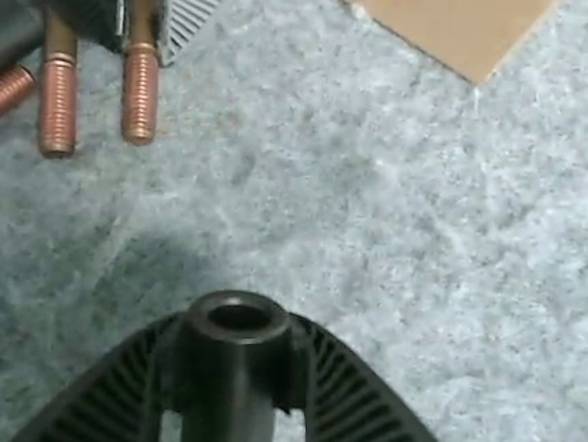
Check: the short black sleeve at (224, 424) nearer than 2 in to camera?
nope
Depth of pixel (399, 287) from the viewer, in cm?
approx. 17.6 cm
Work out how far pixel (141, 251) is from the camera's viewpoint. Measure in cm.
approx. 16.5 cm
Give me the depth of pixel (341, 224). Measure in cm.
approx. 18.1 cm
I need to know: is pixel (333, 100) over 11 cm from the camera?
yep
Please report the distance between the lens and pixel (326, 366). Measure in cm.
approx. 10.9 cm
